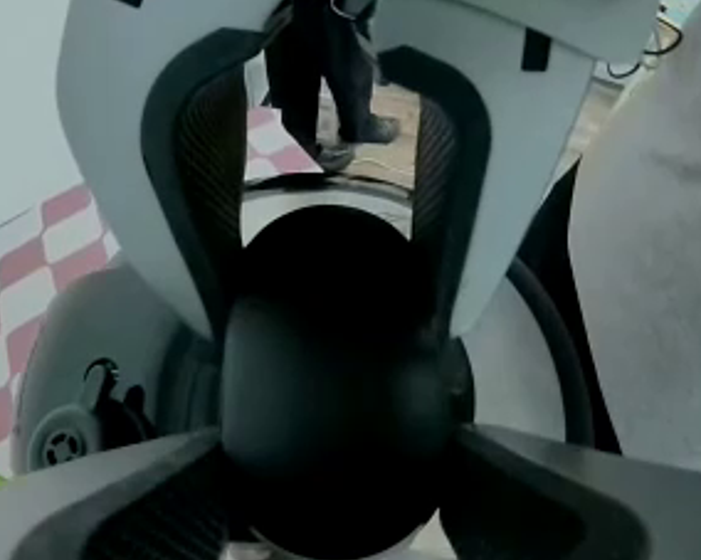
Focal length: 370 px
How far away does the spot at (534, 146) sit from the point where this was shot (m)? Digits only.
0.087

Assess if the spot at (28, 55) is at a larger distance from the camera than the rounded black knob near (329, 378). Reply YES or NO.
YES

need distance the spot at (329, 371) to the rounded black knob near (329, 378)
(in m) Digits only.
0.002

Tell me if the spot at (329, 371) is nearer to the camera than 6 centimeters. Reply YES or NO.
NO

